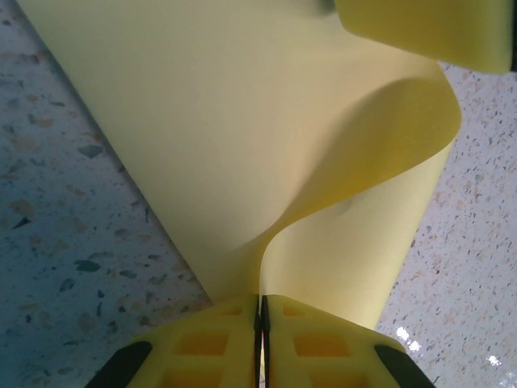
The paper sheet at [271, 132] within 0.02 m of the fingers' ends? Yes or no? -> no
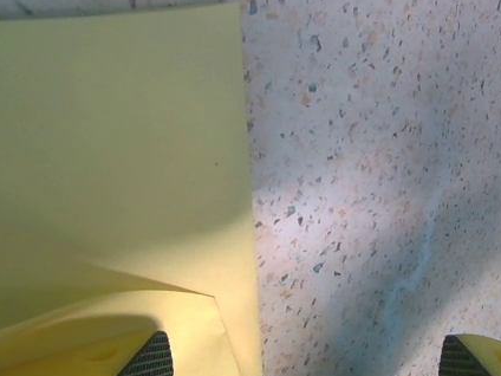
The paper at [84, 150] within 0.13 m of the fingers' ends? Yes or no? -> yes
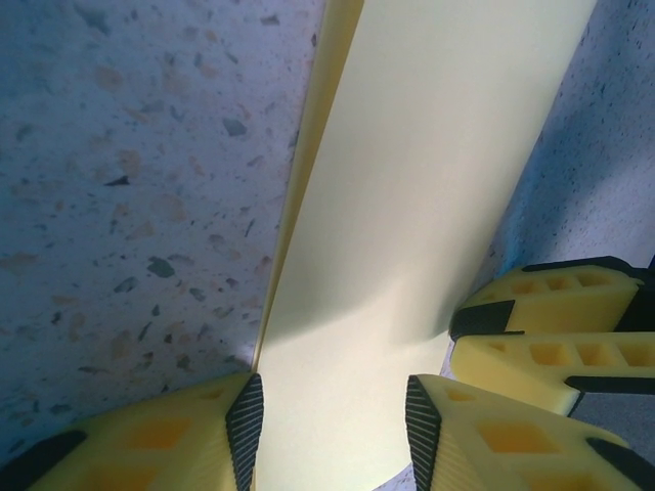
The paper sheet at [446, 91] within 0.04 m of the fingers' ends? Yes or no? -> no
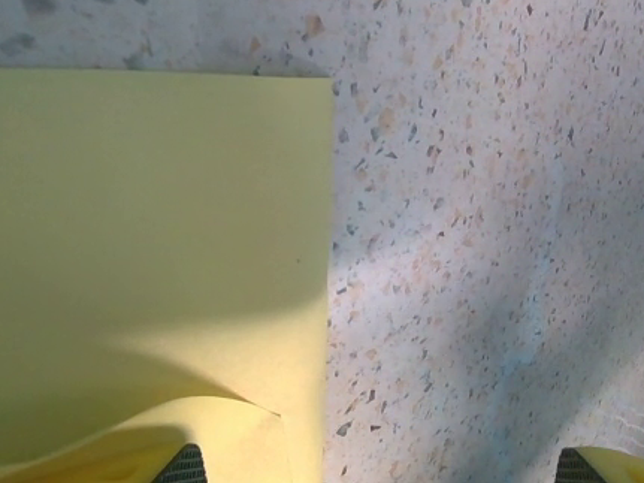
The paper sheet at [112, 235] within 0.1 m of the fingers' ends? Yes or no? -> yes
